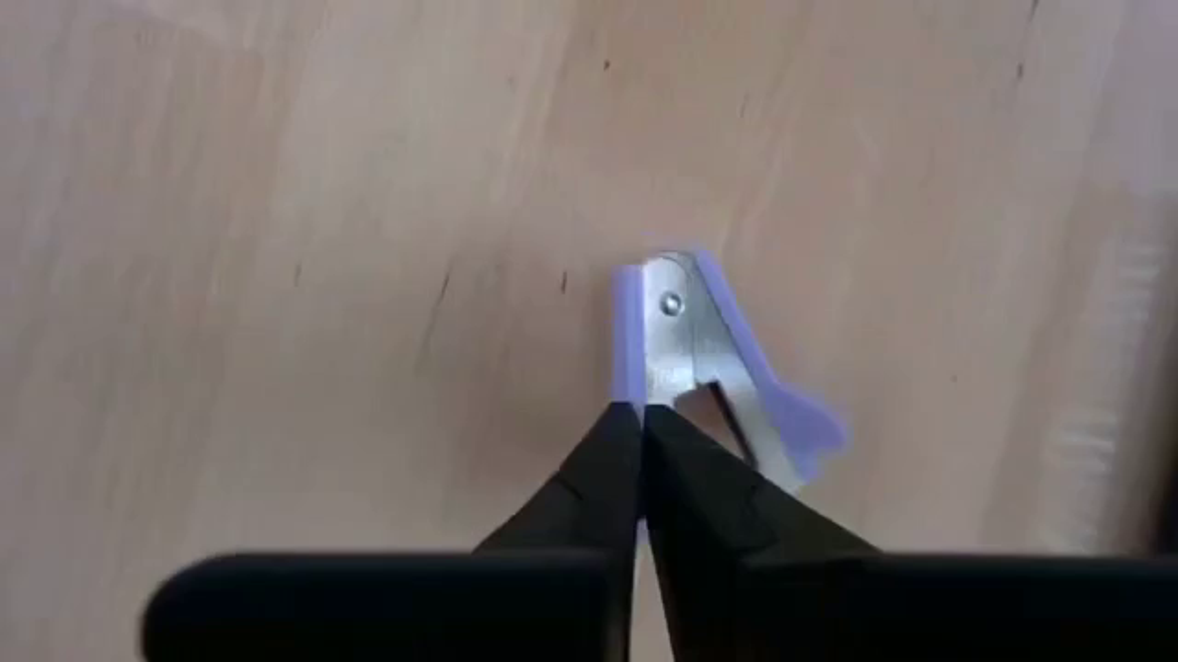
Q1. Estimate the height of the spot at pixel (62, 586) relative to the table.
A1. Its height is 0.0 cm.

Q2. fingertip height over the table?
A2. The tips are 2.3 cm up.

